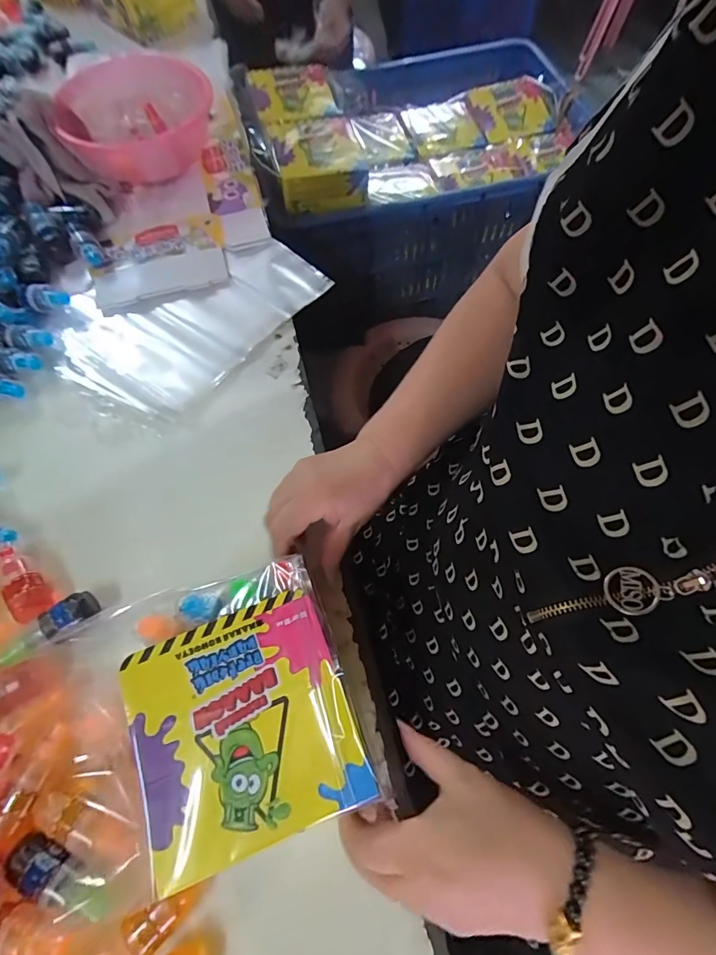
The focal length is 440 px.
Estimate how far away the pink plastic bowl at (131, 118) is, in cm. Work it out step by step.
Endpoints: (51, 114), (210, 114)
Real size ~ 22.3 cm
Size in the image = 210 - 51 = 159 px
Depth = focal length * real size / size in the image = 440 * 22.3 / 159 = 61.7 cm
